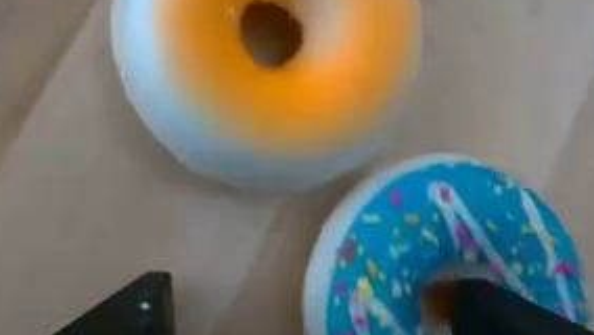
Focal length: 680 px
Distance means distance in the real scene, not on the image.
how far apart point [521, 279] and point [339, 126] Answer: I get 1.5 inches.
What's the spatial distance between point [572, 51] and point [157, 187]? Answer: ~3.4 inches
How far off is point [189, 300] from whoever took this picture? Answer: 4.3 inches.
Depth difference? point [572, 51] vs. point [157, 187]. Answer: About 1.1 inches.
